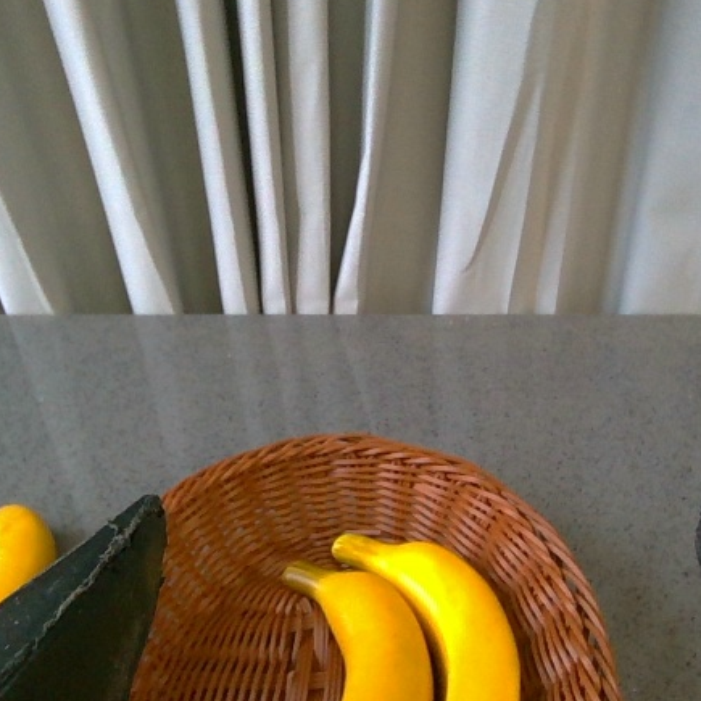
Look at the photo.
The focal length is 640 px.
How far is the fingertip position from the basket @ 236,511?
Answer: roughly 29 centimetres
